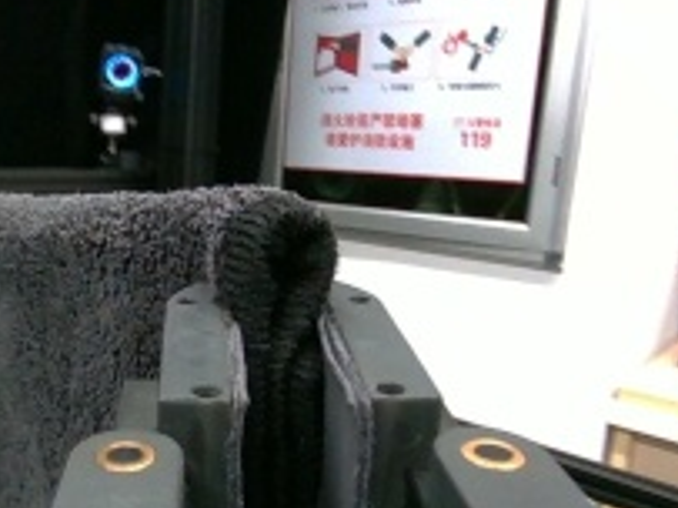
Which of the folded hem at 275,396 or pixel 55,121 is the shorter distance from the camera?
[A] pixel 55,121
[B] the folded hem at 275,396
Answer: [B]
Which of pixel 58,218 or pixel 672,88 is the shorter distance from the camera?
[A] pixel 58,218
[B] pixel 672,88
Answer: [A]
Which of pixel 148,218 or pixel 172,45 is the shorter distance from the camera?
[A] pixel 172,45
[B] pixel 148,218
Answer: [B]
